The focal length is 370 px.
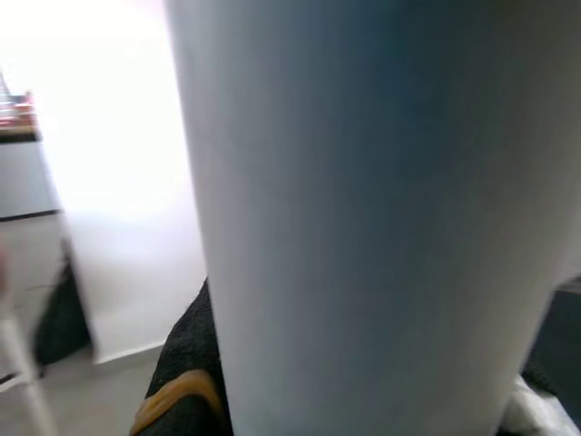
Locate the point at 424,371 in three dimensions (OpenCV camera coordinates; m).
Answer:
(0.021, 0.025, 0.057)

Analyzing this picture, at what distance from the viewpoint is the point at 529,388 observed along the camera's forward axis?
6.5cm

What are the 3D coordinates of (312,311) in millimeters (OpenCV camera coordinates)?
(3, 15, 55)

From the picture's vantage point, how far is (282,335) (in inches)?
2.29

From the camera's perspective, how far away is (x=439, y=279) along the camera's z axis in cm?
5.0

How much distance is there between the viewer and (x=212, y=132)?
54mm

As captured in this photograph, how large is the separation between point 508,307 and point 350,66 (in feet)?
0.142

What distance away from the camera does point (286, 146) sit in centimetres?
4.7

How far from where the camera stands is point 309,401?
62mm

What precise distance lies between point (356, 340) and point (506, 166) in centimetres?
3.2

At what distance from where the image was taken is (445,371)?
57 mm

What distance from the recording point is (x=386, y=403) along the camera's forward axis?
2.37 inches

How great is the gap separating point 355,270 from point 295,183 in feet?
0.048

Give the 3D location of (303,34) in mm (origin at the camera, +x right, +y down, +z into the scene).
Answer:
(2, -20, 42)

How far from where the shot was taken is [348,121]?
1.71 inches

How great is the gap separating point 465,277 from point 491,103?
0.023 metres

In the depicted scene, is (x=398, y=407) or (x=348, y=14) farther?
(x=398, y=407)

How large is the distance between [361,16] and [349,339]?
0.044 metres

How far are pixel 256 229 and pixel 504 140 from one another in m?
0.034
